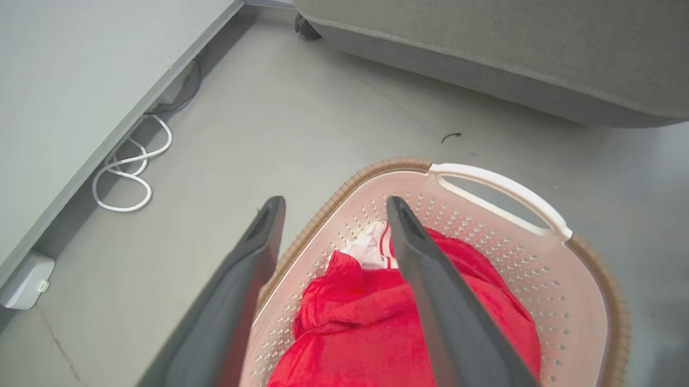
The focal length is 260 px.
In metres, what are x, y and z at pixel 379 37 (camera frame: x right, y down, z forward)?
(0.049, -0.208, 0.364)

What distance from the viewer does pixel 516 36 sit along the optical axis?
0.264 metres

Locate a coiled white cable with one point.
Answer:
(129, 171)

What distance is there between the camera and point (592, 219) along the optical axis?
0.330 m

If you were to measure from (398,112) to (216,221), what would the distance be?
0.358m

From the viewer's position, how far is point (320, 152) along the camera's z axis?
0.450 m

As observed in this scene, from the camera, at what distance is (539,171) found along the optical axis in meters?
0.365

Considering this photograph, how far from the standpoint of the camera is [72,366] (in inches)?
14.76

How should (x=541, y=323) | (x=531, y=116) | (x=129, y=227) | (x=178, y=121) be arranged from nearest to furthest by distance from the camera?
(x=541, y=323) < (x=531, y=116) < (x=129, y=227) < (x=178, y=121)

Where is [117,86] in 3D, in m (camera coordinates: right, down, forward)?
(-0.390, -0.171, 0.434)

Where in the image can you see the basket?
[501,188]

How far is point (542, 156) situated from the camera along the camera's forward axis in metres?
0.372

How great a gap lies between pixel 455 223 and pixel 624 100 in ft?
0.692

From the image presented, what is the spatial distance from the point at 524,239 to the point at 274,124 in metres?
0.426

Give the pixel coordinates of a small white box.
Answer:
(24, 282)

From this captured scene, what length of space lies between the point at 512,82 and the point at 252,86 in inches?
18.34

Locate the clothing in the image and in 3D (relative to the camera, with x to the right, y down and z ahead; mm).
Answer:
[366,312], at (21, 121, 249)

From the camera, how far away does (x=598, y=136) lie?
1.207 feet

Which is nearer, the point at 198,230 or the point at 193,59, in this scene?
the point at 198,230

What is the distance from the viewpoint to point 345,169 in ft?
1.404

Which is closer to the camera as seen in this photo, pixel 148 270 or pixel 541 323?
pixel 541 323
